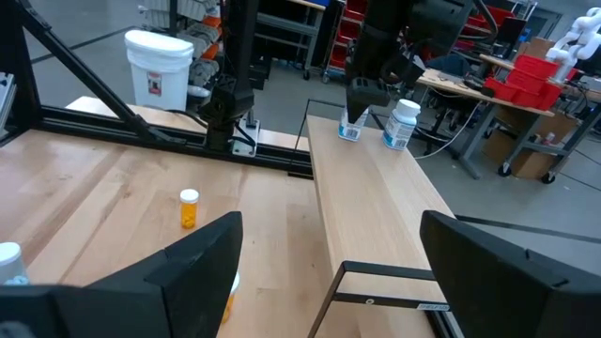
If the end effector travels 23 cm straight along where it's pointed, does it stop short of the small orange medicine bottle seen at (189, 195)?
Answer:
Yep
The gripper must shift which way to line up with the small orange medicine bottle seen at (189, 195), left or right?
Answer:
Hmm, left.
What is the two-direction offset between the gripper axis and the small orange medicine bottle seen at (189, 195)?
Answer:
Move the gripper 17.9 cm left and 13.8 cm down.
